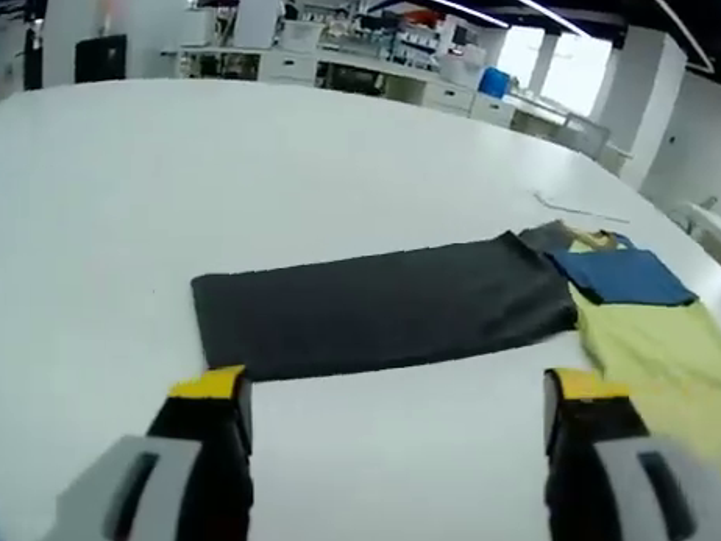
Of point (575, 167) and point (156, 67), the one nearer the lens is point (575, 167).
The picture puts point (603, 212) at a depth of 0.54m.
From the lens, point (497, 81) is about 2.25m away.
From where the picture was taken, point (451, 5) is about 5.09m away.
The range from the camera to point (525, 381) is 0.20m.
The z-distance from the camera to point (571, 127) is 2.31m.
